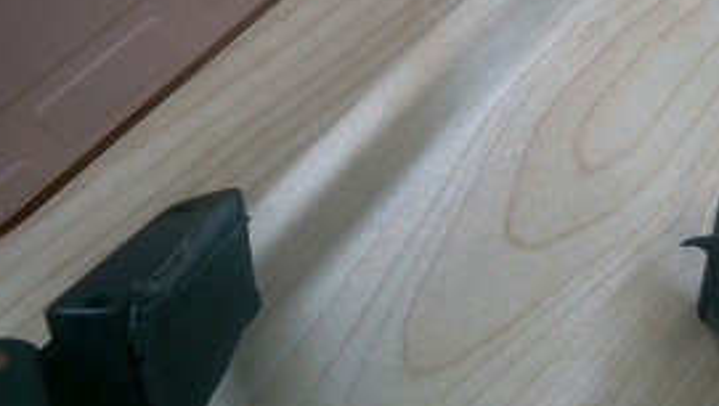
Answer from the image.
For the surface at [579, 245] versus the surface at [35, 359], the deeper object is the surface at [579, 245].
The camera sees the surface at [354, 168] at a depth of 11.5 centimeters.
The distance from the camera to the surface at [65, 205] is 11.9 centimeters.
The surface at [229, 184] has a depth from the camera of 11.7 centimeters.
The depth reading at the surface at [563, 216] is 10.5 centimeters.
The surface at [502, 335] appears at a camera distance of 9.6 centimeters.
